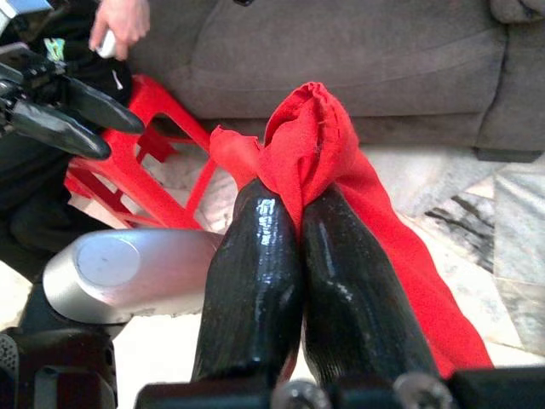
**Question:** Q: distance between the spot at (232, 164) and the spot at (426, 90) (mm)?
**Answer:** 744mm

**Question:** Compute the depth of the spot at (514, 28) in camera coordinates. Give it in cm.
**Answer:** 59.6cm

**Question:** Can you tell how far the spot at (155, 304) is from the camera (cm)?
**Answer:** 34.4cm

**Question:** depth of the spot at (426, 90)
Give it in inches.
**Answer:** 28.3in

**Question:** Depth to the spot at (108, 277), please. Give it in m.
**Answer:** 0.315m

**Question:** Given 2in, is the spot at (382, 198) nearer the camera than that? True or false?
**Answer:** false

